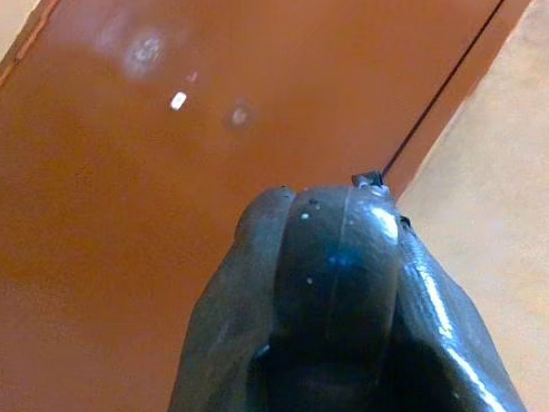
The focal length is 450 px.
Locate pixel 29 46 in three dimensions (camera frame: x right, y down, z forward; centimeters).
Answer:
(-47.3, -30.9, 88.2)

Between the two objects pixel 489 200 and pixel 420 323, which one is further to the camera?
pixel 489 200

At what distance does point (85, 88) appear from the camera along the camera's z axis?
2.809 feet

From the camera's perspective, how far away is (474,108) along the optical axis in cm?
65.8

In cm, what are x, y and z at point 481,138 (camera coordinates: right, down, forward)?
(29.8, -9.7, 64.5)

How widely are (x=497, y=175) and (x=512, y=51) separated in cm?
18.8

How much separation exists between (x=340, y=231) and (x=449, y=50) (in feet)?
2.27

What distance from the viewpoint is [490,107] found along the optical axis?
2.123ft

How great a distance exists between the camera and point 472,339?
0.201ft

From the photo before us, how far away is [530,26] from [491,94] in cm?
11.6

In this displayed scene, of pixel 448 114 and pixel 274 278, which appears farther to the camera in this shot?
pixel 448 114

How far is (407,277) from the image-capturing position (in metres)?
0.06

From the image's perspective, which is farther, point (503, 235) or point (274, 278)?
point (503, 235)

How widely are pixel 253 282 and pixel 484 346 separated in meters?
0.03

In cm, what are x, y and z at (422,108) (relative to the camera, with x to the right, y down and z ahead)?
(21.9, -14.4, 66.3)

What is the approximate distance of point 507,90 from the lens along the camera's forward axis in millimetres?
643

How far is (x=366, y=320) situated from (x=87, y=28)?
0.94 m

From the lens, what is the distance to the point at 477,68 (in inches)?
25.79

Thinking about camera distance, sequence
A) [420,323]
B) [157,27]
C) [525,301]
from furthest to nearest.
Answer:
[157,27] → [525,301] → [420,323]

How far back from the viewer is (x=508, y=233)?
61.5cm

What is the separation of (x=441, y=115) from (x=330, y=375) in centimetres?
67.1

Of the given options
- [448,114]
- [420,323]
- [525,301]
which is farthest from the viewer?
[448,114]

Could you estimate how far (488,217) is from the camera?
2.055 feet
